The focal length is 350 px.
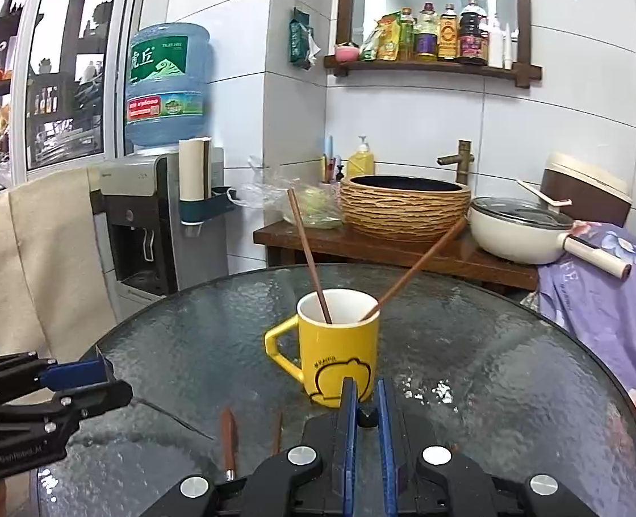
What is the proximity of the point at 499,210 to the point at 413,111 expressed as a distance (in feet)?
1.947

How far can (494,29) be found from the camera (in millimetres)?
866

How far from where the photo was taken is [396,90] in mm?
1169

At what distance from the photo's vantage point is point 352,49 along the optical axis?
109.8 cm

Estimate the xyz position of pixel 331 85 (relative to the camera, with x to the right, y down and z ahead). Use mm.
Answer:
(36, -690, 1273)

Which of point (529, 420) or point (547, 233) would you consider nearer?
point (529, 420)

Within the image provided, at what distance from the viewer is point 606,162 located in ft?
2.873

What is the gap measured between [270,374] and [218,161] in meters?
0.855

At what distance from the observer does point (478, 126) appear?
3.524 ft

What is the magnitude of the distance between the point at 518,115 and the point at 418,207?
1.929 feet

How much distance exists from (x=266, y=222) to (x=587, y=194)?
0.979 meters

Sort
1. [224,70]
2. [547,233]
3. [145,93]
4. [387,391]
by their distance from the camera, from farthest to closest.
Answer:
[224,70]
[145,93]
[547,233]
[387,391]

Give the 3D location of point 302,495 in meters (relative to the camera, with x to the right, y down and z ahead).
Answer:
(-0.005, 0.052, 0.065)

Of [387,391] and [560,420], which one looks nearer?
[387,391]

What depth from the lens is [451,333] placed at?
49.2 cm

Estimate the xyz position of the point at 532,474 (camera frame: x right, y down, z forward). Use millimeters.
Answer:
(199, 202, 237)

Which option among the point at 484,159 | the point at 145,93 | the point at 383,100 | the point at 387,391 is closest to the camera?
the point at 387,391

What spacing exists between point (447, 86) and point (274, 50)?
0.605 m

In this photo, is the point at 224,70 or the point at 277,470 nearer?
the point at 277,470

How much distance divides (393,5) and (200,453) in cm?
144.7

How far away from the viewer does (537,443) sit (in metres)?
0.271

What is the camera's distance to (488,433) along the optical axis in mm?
297

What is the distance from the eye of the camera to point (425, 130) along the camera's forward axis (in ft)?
3.831
